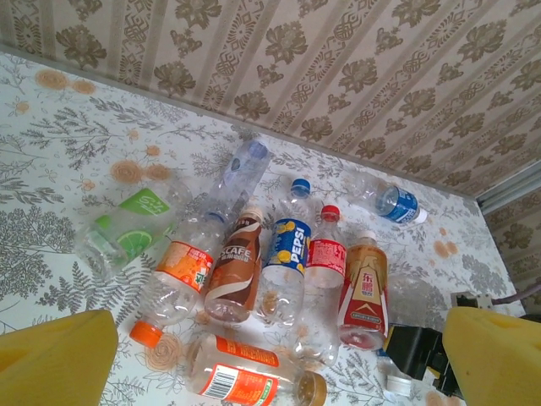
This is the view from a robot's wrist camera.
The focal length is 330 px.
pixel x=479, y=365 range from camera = 0.08 m.
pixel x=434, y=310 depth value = 0.58 m.
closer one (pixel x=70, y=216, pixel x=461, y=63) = Pixel x=70, y=216.
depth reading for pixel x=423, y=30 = 0.50 m.
